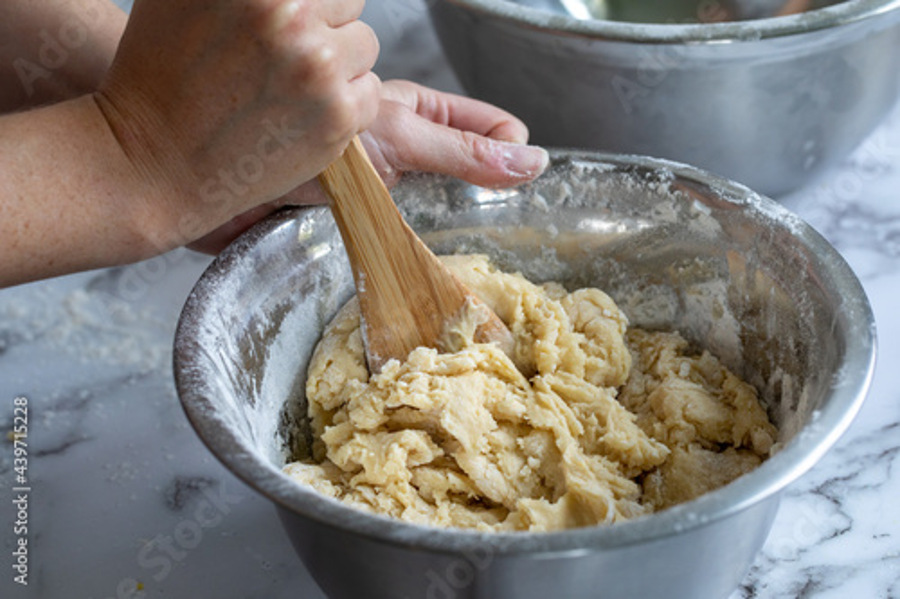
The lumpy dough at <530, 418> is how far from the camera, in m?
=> 0.628 metres
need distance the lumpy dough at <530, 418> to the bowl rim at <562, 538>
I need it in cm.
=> 11.9 centimetres
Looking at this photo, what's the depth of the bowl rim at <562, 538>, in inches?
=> 20.2 inches
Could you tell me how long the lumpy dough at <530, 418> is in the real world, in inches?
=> 7.5 inches
